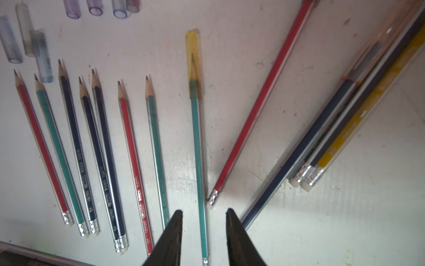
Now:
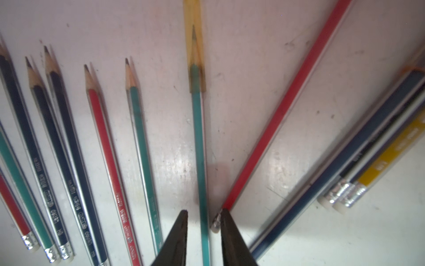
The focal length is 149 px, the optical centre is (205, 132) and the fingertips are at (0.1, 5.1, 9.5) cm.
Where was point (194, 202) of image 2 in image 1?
[193, 184]
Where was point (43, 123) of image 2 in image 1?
[86, 124]
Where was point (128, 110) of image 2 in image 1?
[146, 113]
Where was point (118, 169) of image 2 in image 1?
[137, 158]
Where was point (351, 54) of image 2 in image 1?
[304, 69]
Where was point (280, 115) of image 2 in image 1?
[254, 114]
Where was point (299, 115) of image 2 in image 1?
[270, 114]
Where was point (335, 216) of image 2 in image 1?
[302, 193]
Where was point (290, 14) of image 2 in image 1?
[259, 43]
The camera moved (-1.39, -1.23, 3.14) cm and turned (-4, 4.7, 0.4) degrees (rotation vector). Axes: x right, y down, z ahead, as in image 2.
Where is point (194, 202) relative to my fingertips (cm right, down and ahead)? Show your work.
Match in image 1: (193, 184)
Lens distortion: small
Corrected for the turn = (193, 184) rotated by (4, -4.7, -0.4) degrees = (181, 173)
Disparity in y = 173 - 202 = -29 px
Pixels from centre = 173 - 132 = 41 px
Depth = (focal length * move down - pixels from centre * move ahead) / disparity = (149 * (-1.23) - 41 * 3.14) / (-29) = (-183.27 - 128.74) / (-29) = -312.01 / (-29) = 10.8 cm
Right of the camera ~ -0.8 cm
Down from the camera ~ 4.7 cm
Offset = (right, down, depth) - fingertips = (-0.8, 4.7, 10.8) - (0.1, 5.1, 9.5) = (-0.9, -0.4, 1.3) cm
Between the fingers? maybe
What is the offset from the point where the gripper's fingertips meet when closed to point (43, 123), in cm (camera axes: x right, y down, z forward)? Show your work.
Match in image 1: (86, 124)
Lens distortion: small
Corrected for the turn = (86, 124) rotated by (4, -4.7, -0.4) degrees = (64, 113)
Disparity in x = 64 - 43 = 21 px
Pixels from centre = 64 - 205 = -141 px
Depth = (focal length * move right - pixels from centre * move ahead) / disparity = (149 * (-1.39) - (-141) * 3.14) / 21 = (-207.11 - (-442.74)) / 21 = 235.63 / 21 = 11.2 cm
Right of the camera = (x - centre x) * depth / focal length = (43 - 205) * 11.2 / 149 = -12.2 cm
Down from the camera = (y - centre y) * depth / focal length = (123 - 132) * 11.2 / 149 = -0.7 cm
Offset = (right, down, depth) - fingertips = (-12.2, -0.7, 11.2) - (0.1, 5.1, 9.5) = (-12.3, -5.8, 1.7) cm
Between the fingers? no
